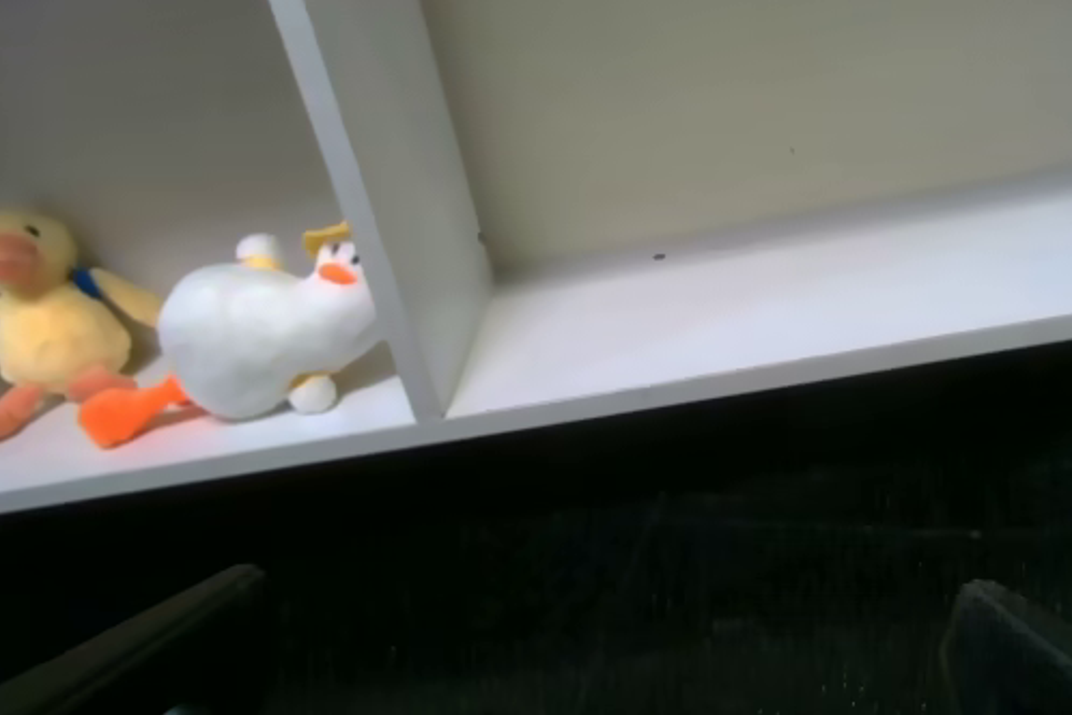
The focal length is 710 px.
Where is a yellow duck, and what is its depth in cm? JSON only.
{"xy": [24, 317], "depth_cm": 39.1}
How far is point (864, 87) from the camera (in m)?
0.425
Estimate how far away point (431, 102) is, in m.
0.387
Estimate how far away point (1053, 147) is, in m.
0.444
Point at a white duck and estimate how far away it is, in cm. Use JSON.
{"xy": [250, 343], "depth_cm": 31.9}
